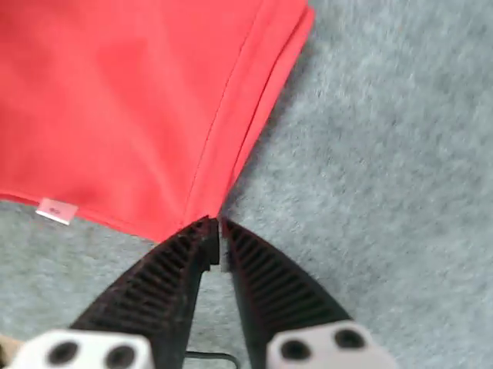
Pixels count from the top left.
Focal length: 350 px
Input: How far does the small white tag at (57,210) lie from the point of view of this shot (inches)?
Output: 7.8
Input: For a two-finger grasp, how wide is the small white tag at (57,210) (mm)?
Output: 11
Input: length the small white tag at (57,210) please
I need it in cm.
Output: 2.0
